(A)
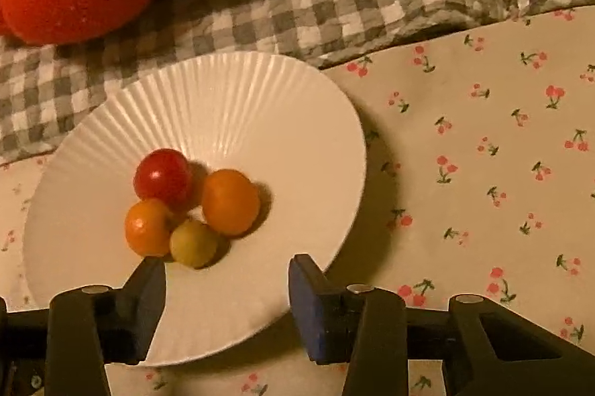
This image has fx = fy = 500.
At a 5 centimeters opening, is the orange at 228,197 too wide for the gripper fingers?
Nope

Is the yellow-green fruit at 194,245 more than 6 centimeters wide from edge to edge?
Nope

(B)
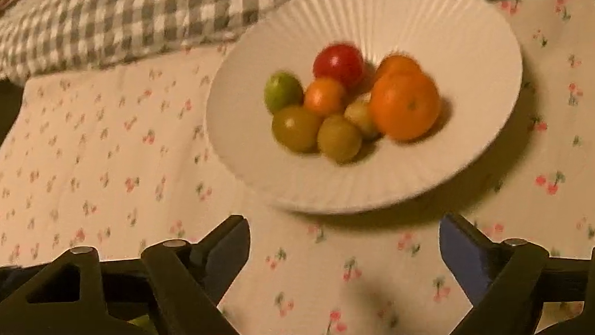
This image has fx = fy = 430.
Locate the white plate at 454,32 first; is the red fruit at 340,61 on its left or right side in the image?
left

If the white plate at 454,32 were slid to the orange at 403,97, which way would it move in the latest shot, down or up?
down

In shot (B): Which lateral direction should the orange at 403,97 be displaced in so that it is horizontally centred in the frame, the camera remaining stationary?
left

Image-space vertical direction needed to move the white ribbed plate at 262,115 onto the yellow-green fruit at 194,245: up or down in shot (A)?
down

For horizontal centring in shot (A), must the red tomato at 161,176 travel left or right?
right

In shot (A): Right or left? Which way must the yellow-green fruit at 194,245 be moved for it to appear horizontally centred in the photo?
right

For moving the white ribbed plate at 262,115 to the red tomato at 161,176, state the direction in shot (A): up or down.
down

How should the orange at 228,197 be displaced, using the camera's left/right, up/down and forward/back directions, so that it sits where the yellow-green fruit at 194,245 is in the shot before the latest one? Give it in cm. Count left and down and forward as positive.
(1.8, 2.6, -0.1)

